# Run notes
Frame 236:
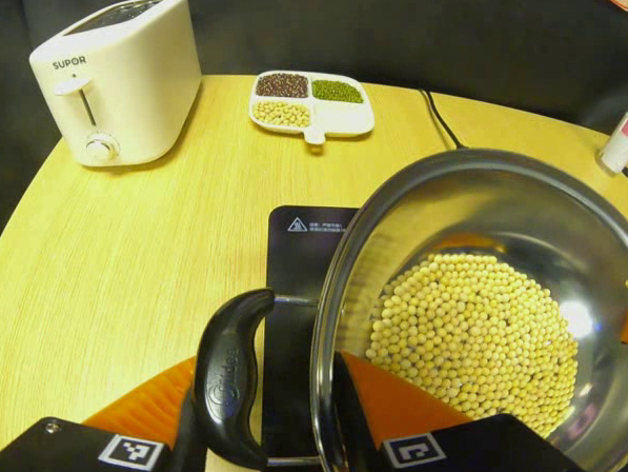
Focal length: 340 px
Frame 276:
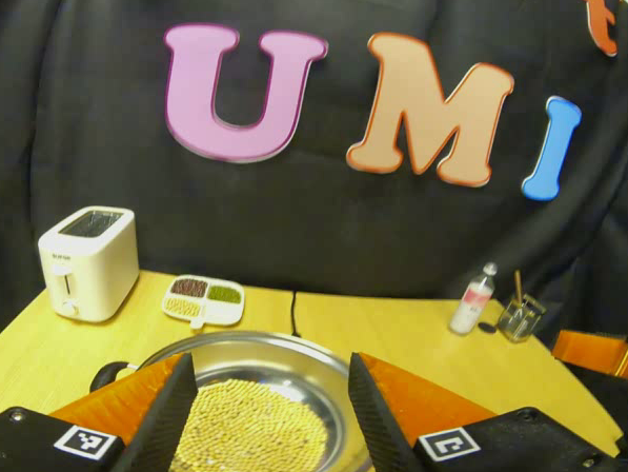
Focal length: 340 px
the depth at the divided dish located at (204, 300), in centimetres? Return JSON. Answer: {"answer_cm": 61.8}
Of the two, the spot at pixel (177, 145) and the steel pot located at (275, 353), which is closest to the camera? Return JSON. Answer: {"answer": "steel pot located at (275, 353)"}
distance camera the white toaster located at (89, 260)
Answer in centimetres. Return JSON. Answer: {"answer_cm": 42.0}
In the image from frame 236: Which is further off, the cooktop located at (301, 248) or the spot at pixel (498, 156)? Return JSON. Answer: {"answer": "cooktop located at (301, 248)"}
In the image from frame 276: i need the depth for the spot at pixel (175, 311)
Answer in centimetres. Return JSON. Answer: {"answer_cm": 56.5}
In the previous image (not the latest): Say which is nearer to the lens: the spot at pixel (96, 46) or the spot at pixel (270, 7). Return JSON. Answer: {"answer": "spot at pixel (96, 46)"}
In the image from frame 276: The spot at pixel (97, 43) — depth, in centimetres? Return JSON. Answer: {"answer_cm": 45.9}
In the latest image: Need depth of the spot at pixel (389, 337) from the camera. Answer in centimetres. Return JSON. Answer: {"answer_cm": 64.7}
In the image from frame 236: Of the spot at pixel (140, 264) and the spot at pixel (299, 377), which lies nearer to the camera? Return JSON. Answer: {"answer": "spot at pixel (299, 377)"}
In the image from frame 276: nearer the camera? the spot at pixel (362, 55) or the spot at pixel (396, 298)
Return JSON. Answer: {"answer": "spot at pixel (362, 55)"}
